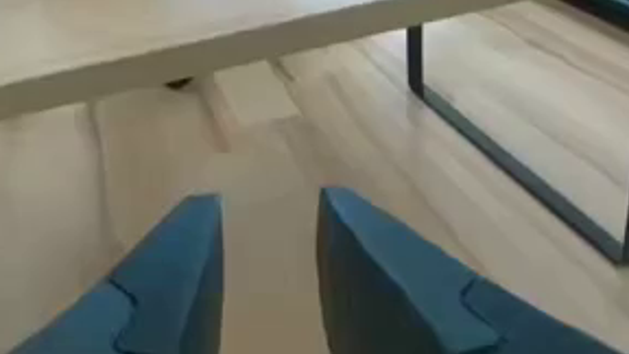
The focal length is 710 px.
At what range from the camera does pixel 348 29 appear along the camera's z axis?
229mm

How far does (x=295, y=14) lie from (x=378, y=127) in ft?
0.76

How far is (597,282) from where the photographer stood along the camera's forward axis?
332 millimetres

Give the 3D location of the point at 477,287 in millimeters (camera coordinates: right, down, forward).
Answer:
(16, 11, 77)

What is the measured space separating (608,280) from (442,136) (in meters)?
0.14

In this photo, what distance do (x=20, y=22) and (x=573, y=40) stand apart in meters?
0.41

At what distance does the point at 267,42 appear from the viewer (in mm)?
221

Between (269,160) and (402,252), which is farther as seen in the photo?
(269,160)

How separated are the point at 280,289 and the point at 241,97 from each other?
0.643ft

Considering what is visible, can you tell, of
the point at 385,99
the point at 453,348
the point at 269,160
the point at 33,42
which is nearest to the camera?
the point at 453,348

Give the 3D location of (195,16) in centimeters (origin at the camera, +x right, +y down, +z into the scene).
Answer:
(-4.0, -5.4, 23.3)

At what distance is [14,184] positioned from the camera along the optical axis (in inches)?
16.69

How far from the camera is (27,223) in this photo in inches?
15.29

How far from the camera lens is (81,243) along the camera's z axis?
0.37 metres

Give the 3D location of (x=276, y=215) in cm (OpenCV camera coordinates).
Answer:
(-2.2, 2.0, 38.3)

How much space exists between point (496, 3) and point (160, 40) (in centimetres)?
11.5

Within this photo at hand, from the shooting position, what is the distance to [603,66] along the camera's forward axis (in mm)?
497

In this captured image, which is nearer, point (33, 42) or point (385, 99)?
point (33, 42)

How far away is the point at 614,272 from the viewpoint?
336mm

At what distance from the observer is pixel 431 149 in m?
0.43

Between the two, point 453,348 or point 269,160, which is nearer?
point 453,348

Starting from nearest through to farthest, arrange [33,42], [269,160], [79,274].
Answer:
[33,42], [79,274], [269,160]

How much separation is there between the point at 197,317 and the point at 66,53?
171 mm
